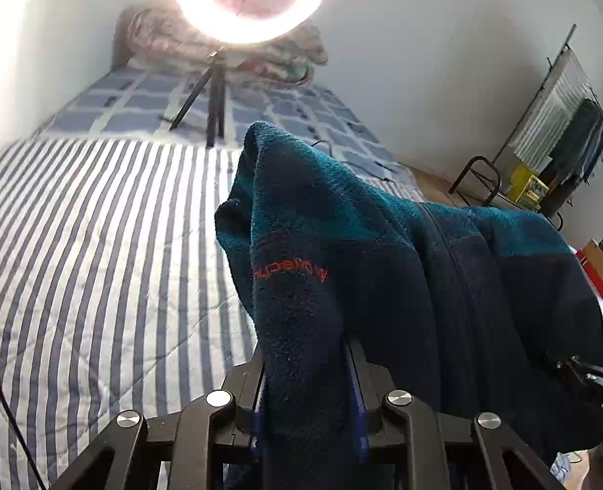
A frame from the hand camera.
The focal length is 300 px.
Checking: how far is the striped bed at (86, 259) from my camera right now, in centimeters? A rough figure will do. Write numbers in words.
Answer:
Twenty-nine centimetres
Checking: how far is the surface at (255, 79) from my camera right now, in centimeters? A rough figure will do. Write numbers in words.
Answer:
Ninety-seven centimetres
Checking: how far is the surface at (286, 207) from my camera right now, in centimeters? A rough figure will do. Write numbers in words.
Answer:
Eleven centimetres
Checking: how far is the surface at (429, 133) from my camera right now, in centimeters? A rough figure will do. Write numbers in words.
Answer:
One hundred eighty centimetres
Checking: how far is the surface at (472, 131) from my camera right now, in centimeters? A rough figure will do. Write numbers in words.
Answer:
One hundred eighty-two centimetres
